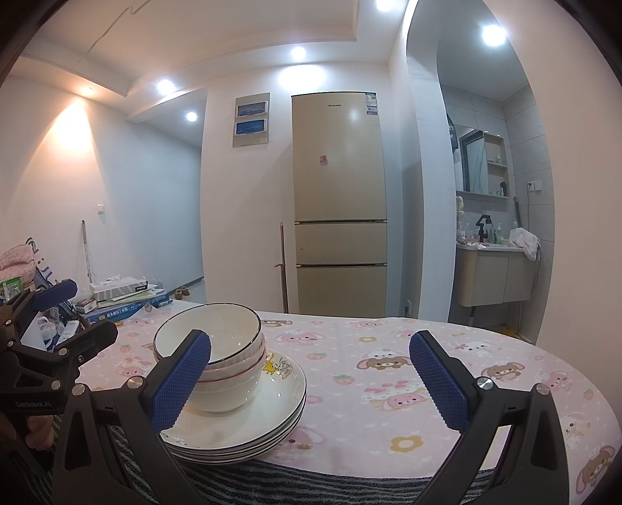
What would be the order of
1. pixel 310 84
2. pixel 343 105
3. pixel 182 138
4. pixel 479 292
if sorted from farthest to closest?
pixel 182 138 > pixel 310 84 > pixel 479 292 > pixel 343 105

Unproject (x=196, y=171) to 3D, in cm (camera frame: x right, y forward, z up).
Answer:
(-194.6, 354.8, 155.6)

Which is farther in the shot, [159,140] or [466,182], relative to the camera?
[159,140]

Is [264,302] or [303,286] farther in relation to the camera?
[264,302]

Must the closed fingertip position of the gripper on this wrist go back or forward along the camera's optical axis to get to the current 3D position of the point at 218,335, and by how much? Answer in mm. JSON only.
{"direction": "forward", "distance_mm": 122}

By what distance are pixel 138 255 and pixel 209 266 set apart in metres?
1.320

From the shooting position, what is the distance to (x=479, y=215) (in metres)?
1.643

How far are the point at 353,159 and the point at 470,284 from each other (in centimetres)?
111.9

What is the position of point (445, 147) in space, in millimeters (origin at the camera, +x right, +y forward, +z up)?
(869, 1230, 741)

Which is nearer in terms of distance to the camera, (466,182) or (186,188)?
(466,182)

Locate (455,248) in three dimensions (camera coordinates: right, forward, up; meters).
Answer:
(0.921, 1.327, 0.085)

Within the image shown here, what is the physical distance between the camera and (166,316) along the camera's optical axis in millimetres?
543

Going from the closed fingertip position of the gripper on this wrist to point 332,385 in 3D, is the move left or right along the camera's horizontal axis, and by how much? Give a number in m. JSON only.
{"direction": "right", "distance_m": 0.031}

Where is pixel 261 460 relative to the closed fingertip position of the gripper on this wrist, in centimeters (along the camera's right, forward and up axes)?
(-4.9, 3.8, -15.4)

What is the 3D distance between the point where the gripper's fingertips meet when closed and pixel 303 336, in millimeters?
360

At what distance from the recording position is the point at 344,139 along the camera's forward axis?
1236 millimetres

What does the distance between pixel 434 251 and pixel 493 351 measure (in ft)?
3.706

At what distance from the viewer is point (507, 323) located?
1707 millimetres

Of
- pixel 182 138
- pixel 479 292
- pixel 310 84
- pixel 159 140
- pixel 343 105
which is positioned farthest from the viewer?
pixel 182 138

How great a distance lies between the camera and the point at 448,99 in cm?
153.8

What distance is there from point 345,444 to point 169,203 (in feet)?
11.784

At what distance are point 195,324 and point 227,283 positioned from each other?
1788 millimetres

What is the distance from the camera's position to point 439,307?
4.585 feet

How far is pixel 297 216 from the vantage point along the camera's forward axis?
1335 mm

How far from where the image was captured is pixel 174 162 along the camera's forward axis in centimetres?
293.8

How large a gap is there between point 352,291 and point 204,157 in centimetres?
167.9

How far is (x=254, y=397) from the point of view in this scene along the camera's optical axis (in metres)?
0.257
